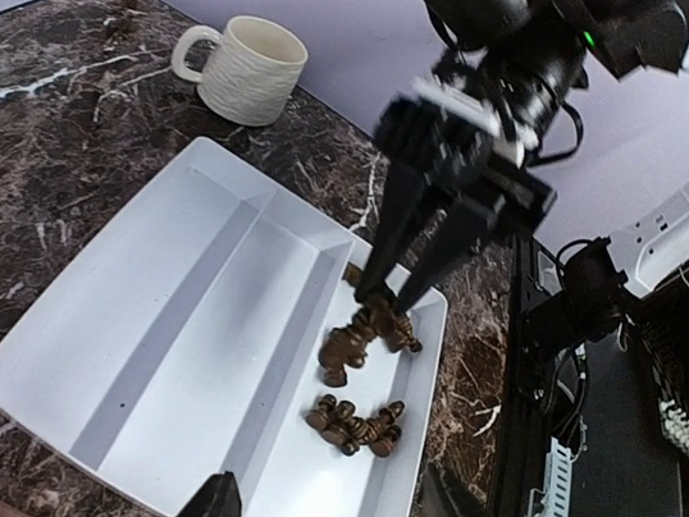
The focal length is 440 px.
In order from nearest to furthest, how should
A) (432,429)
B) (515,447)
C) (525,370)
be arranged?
(432,429) → (515,447) → (525,370)

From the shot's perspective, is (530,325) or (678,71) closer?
(678,71)

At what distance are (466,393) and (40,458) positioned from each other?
35.4 cm

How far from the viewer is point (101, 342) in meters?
0.245

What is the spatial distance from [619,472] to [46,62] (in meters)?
0.829

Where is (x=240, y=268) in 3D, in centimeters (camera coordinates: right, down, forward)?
(-8.2, 0.8, 33.8)

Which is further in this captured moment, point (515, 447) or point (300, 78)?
point (300, 78)

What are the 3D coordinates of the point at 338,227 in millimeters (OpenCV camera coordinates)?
(-5, -27, 375)

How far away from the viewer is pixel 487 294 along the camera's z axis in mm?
503

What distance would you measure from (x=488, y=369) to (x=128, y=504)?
356 millimetres

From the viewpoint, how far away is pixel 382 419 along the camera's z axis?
0.315 meters

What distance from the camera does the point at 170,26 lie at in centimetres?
48.6

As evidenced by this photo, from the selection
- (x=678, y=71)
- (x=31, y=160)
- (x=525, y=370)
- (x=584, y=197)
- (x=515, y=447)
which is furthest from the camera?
(x=584, y=197)

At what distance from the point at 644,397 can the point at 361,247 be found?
58.6 centimetres

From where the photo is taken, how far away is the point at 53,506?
0.583ft

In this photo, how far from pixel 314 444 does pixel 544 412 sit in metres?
0.288

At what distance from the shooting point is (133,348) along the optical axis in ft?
0.838

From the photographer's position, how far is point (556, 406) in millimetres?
455

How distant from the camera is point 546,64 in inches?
8.43

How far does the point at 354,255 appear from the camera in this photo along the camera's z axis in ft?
1.272

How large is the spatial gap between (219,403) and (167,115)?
0.282 m

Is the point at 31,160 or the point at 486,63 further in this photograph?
the point at 31,160

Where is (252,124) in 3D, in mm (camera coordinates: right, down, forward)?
(-96, -141, 443)
